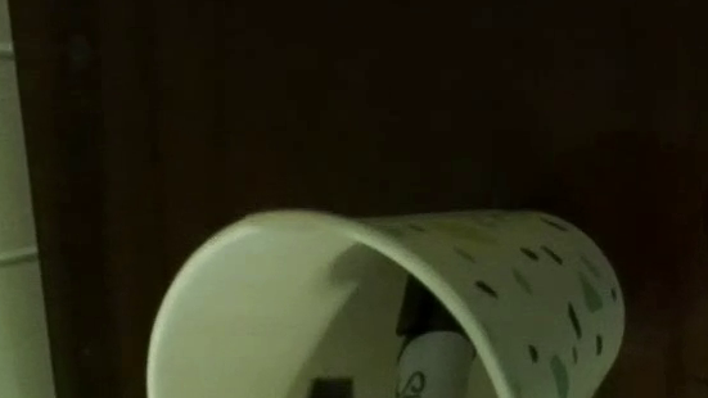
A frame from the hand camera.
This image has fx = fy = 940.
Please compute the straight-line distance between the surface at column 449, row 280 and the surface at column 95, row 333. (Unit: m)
0.26 meters
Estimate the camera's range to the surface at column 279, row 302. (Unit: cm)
23 centimeters
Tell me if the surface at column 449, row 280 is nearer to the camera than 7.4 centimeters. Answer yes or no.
No
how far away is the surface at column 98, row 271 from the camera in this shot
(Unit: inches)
16 inches
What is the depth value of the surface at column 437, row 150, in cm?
30 centimeters
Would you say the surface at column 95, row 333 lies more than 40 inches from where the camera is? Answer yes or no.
No
